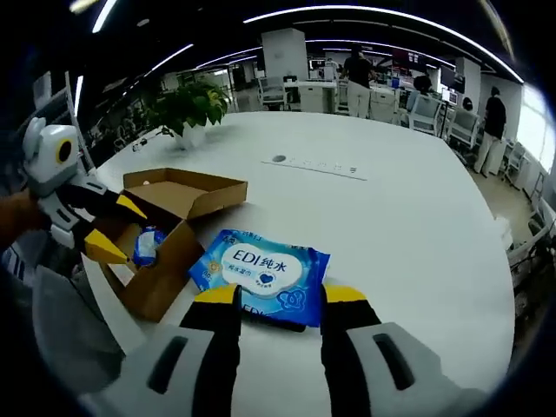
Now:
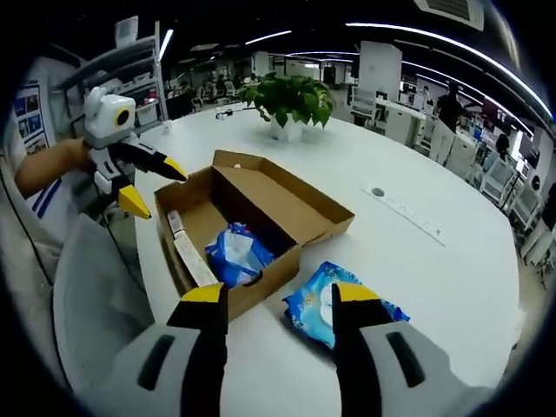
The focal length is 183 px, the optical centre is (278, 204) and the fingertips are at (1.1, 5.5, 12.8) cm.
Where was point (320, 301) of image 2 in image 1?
[221, 266]
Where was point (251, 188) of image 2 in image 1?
[157, 196]
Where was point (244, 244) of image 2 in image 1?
[149, 238]
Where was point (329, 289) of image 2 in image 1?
[230, 253]
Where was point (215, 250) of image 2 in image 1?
[133, 253]
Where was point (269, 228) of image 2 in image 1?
[171, 221]
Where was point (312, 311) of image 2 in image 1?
[218, 277]
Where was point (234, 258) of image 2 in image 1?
[144, 253]
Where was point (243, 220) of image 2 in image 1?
[154, 223]
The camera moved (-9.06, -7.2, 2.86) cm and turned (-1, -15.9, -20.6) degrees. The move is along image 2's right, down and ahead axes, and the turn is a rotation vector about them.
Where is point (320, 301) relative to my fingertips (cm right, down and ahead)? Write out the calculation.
Match in image 1: (221, 266)
Lens distortion: too large to triangulate
Depth by eye: about 21.5 cm
Right of the camera: about 5.5 cm
Down from the camera: about 12.9 cm
From the fingertips = (right, down, depth) - fingertips = (5.5, 12.9, 21.5) - (1.1, 5.5, 12.8) = (4.4, 7.4, 8.7) cm
Would the fingertips close on that exact spot? no
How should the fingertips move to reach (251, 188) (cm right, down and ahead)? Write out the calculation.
Match in image 1: (157, 196)
Lens distortion: too large to triangulate
Depth by eye: about 35.3 cm
Right of the camera = (x - centre x) * depth / focal length = (251 - 278) * 35.3 / 183 = -5.2 cm
Down from the camera = (y - centre y) * depth / focal length = (188 - 204) * 35.3 / 183 = -3.1 cm
From the fingertips = (right, down, depth) - fingertips = (-5.2, -3.1, 35.3) - (1.1, 5.5, 12.8) = (-6.3, -8.6, 22.5) cm
Would the fingertips close on that exact spot? no
